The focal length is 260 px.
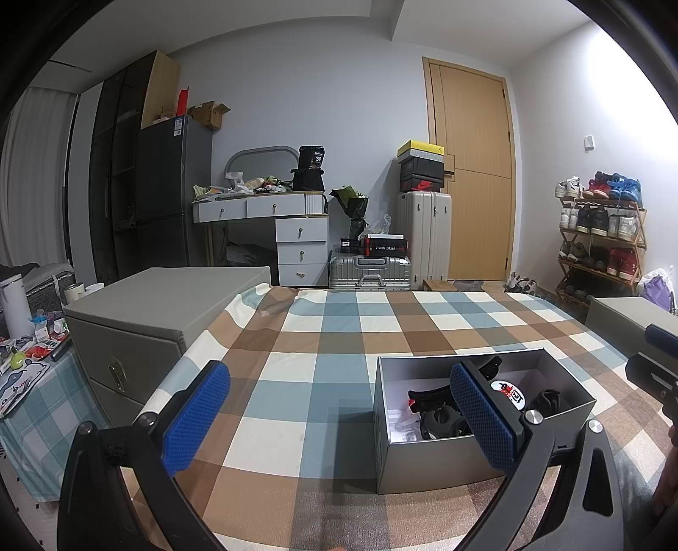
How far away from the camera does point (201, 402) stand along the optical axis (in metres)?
0.077

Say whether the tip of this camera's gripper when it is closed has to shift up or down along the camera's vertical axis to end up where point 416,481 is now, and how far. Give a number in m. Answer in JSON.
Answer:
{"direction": "down", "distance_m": 0.096}

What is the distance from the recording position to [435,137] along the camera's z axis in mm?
1862

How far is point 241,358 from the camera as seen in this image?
32.2 cm

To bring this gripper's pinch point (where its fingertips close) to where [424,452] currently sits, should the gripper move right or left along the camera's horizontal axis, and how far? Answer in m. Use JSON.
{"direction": "right", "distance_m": 0.051}

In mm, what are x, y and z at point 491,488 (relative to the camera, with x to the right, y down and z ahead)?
(117, 152, 130)

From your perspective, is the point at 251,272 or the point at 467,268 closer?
the point at 251,272

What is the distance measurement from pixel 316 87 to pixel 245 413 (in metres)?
2.376

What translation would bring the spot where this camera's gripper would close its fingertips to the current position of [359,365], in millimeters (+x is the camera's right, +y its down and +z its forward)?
(25, 60, 183)

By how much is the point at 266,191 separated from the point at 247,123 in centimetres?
83.6

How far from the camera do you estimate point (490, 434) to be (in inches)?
2.60

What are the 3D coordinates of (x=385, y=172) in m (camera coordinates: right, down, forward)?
(0.374, -0.959, 1.968)

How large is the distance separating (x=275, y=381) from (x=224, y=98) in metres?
2.529

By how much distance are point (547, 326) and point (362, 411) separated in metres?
0.406

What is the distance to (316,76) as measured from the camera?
1.685m

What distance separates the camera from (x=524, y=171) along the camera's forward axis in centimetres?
183.4

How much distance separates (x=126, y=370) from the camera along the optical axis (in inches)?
12.85

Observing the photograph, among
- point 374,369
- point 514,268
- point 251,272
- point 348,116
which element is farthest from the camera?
point 514,268

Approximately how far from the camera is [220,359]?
12.40 inches

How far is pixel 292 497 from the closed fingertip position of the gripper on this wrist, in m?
0.120

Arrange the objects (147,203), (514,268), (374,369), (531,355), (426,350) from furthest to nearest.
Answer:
(514,268) > (147,203) > (426,350) > (374,369) > (531,355)

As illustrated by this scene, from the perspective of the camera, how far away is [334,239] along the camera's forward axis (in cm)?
205.4

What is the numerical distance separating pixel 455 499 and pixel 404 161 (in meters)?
2.005

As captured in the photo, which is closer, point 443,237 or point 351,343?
point 351,343

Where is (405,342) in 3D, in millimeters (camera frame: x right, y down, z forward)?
(97, 77, 369)

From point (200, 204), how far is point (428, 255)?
1618mm
